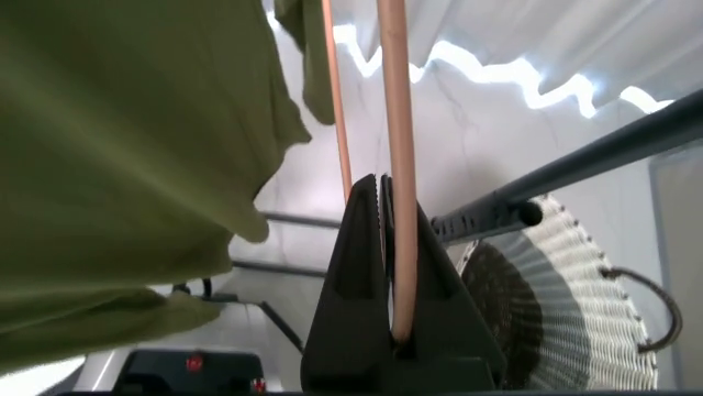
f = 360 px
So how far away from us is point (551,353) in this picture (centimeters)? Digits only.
80.7
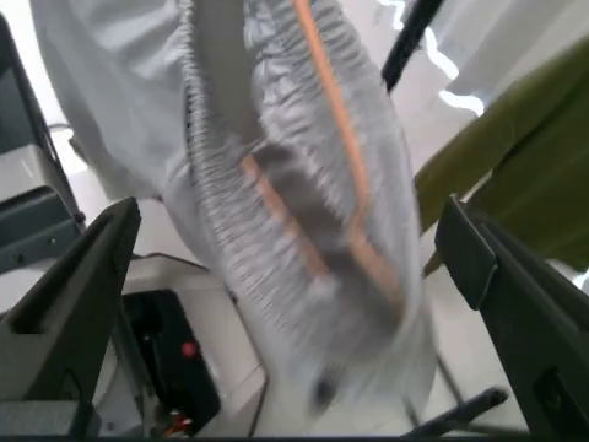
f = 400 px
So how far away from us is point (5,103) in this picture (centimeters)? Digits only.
38.2
